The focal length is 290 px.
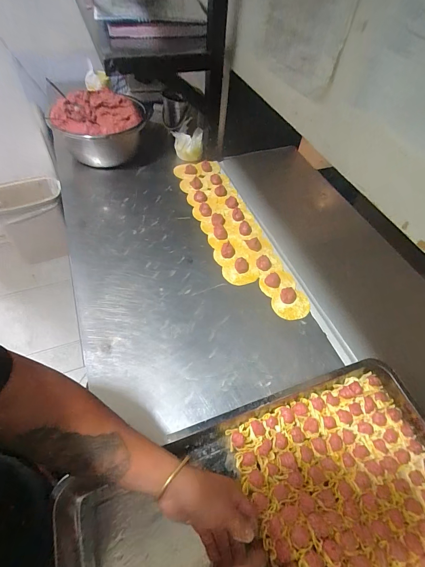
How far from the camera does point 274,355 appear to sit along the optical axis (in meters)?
0.579

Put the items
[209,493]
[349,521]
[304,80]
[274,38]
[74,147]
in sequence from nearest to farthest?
[209,493]
[349,521]
[304,80]
[274,38]
[74,147]

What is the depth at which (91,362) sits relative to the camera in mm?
546

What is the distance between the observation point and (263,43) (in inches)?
25.36

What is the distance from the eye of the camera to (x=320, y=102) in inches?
21.61

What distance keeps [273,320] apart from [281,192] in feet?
2.247

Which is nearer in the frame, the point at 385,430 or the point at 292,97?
the point at 385,430

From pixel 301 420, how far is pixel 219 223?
1.645 feet

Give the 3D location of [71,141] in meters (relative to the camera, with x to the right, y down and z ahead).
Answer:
(-0.385, -0.387, 0.787)

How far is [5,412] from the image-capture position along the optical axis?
0.303 meters

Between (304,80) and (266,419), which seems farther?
(304,80)

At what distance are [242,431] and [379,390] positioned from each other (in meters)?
0.264

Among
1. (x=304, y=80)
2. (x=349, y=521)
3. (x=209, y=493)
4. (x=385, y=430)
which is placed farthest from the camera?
(x=304, y=80)

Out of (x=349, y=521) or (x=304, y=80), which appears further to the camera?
(x=304, y=80)

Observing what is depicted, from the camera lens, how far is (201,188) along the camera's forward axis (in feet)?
2.799

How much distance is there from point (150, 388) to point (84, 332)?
0.180 metres

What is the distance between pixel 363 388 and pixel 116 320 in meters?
0.493

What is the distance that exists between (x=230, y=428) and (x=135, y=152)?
0.787m

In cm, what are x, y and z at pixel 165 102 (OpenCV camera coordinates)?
(-14.7, -56.7, 90.6)

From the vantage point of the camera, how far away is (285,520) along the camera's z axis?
0.409m

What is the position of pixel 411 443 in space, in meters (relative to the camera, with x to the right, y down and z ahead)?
(0.328, 0.263, 0.476)

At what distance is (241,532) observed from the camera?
37.7 centimetres

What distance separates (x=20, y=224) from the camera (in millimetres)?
1500
